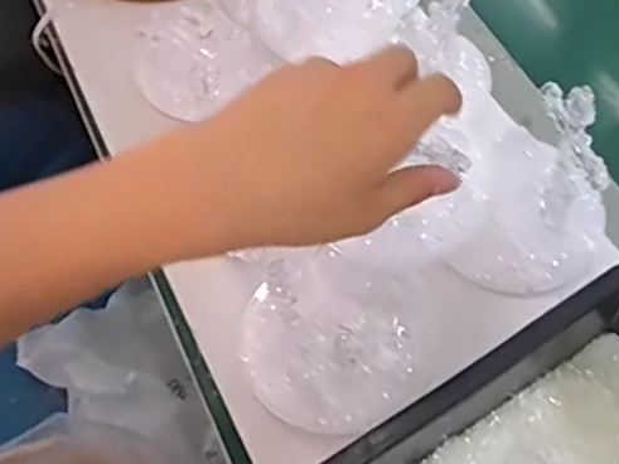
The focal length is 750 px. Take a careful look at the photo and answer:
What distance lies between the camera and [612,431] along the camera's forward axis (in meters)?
0.438

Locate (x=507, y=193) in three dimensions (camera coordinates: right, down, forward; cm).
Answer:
(14.4, -2.8, 52.5)

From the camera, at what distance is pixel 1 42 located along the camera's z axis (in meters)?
0.849

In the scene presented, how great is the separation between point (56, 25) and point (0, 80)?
0.774 ft

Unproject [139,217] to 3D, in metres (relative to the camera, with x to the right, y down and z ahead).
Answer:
(-0.068, -0.007, 0.326)

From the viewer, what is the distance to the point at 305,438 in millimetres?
479

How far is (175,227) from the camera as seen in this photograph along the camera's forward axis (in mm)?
329

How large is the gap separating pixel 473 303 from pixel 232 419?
17.5 cm

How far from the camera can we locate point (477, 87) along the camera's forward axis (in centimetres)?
59.1

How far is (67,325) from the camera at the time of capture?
48.06 inches

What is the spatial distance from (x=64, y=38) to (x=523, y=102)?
40.0 cm

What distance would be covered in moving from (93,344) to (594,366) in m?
0.907

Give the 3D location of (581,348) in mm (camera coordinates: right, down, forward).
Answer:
(178, 76, 468)

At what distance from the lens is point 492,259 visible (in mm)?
513

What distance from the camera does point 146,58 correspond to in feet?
2.134

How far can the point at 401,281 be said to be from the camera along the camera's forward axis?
1.618ft
